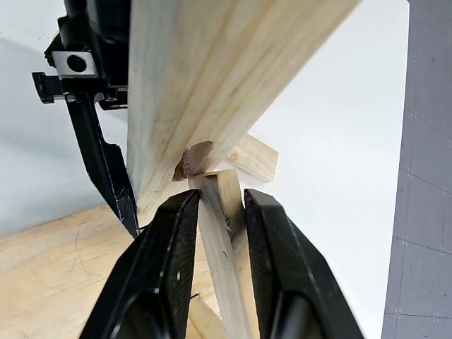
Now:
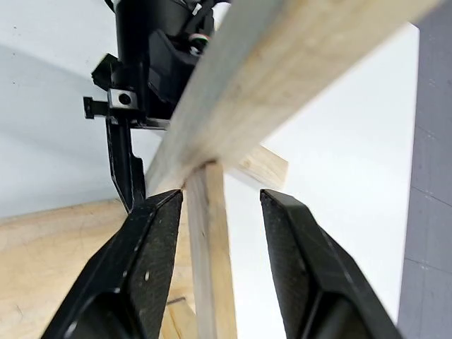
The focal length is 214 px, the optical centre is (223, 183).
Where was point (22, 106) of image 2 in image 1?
out of view
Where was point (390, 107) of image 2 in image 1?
[382, 88]
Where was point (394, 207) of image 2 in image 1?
[383, 194]
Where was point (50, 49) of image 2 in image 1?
out of view
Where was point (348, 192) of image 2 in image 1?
[339, 180]
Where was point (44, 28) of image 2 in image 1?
out of view
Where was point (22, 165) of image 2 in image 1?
out of view
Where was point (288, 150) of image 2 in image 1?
[277, 137]
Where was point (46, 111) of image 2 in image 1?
out of view
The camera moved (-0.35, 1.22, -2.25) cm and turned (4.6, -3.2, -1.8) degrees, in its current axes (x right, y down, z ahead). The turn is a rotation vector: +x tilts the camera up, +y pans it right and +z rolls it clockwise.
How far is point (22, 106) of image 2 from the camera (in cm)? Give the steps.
Match in image 1: out of view, so can't triangulate
Depth by eye ≈ 20.6 cm
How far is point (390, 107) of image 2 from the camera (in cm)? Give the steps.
Match in image 1: (382, 88)
Lens distortion: small
Corrected for the turn = (382, 88) rotated by (-4.6, 3.2, 1.8) degrees = (399, 109)
Parallax in x = 399 - 390 = 9 px, too small to triangulate
Depth by eye ≈ 37.3 cm
